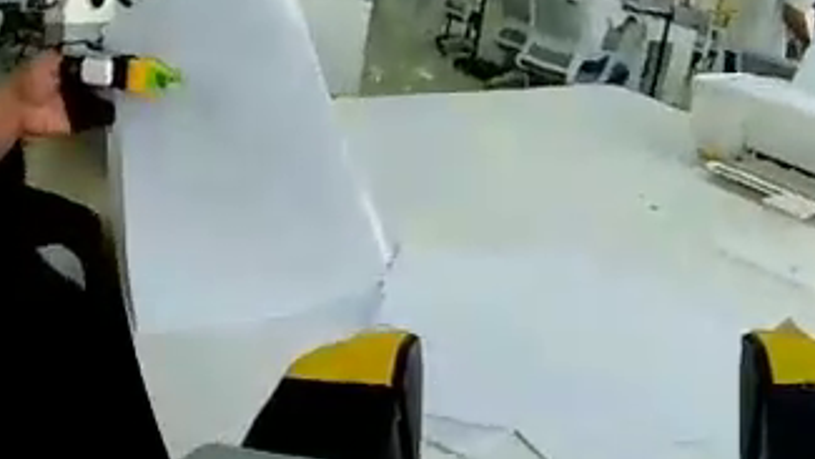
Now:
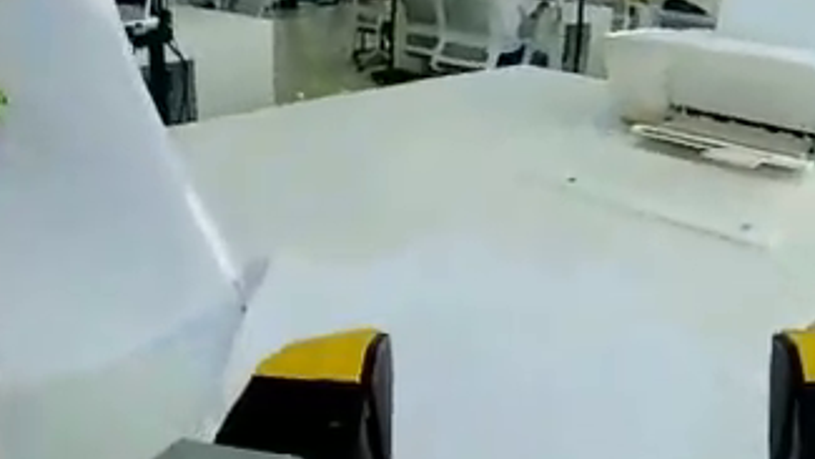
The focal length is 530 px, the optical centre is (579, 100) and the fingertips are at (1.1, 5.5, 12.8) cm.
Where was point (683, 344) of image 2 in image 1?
[728, 355]
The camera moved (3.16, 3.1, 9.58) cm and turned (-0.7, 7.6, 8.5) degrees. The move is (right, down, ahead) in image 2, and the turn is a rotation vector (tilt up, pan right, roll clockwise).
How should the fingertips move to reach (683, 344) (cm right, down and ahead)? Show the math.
In image 1: (728, 355)
Lens distortion: too large to triangulate
Estimated depth ≈ 31.4 cm
Right of the camera ≈ 6.8 cm
Down from the camera ≈ 15.9 cm
Offset = (right, down, depth) - fingertips = (6.8, 15.9, 31.4) - (1.1, 5.5, 12.8) = (5.7, 10.4, 18.6) cm
If I closed now, would that point be between the fingertips? no
